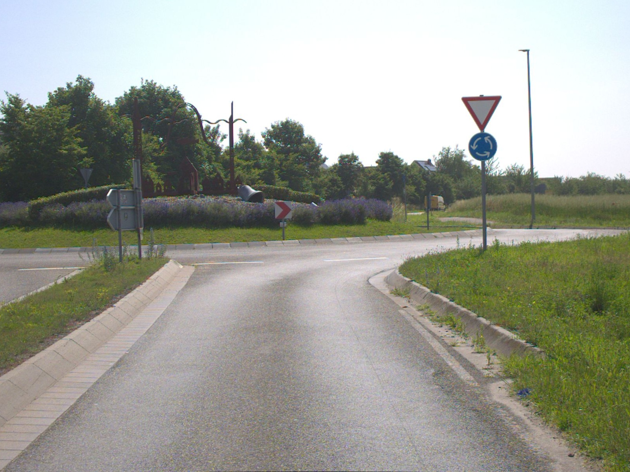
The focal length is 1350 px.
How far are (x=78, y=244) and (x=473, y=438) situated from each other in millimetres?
35399

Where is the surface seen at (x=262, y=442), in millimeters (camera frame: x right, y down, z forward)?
(-288, 1110, 7303)

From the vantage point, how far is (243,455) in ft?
22.6

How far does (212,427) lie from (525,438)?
5.93 feet

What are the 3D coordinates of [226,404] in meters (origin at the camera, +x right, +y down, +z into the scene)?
(-0.57, 1.08, 8.69)

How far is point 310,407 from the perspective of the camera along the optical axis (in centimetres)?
882

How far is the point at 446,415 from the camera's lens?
8.30 meters

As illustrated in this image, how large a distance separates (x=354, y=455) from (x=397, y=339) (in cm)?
621

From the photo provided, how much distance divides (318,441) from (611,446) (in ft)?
5.20

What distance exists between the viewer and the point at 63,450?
7.06 meters

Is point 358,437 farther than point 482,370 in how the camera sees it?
No

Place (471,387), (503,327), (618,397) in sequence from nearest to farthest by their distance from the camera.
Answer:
(618,397) → (471,387) → (503,327)

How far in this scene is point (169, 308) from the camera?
1776 centimetres

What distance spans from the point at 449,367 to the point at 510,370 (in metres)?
0.54

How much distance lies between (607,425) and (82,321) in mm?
7378

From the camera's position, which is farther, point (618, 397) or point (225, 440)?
point (618, 397)

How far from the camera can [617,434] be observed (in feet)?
24.3

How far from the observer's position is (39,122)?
7592 cm

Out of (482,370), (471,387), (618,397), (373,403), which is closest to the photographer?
(618,397)

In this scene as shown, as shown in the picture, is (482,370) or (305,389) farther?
(482,370)

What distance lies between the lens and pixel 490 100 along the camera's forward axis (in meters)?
28.2

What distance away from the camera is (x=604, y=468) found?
6641 millimetres

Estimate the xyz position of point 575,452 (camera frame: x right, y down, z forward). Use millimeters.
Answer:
(1359, 1127, 7061)
